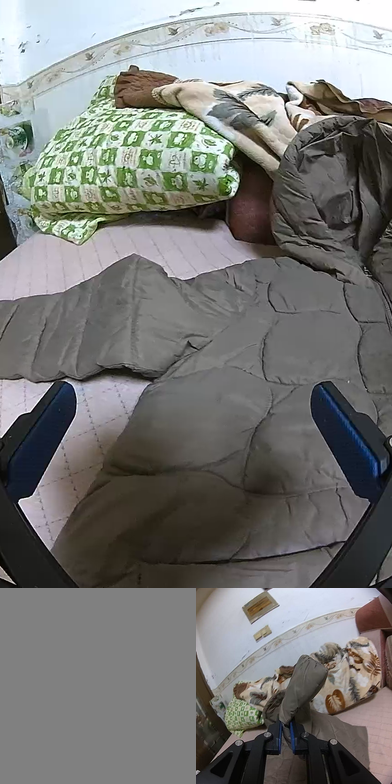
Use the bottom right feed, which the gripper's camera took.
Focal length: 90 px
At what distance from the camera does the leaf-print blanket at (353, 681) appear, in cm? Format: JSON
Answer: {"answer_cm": 41.6}
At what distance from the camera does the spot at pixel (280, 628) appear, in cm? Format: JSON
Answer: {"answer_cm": 69.7}
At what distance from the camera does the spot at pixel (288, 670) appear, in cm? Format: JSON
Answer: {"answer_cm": 64.7}
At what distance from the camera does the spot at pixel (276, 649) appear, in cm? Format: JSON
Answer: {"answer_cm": 76.8}
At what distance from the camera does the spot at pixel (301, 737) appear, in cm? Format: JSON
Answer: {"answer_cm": 7.0}
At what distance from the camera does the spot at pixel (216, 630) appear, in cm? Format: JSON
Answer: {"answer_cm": 74.7}
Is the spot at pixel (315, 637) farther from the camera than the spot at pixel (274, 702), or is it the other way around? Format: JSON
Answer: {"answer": "spot at pixel (315, 637)"}
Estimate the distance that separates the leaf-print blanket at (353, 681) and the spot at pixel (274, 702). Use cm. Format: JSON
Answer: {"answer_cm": 44.0}
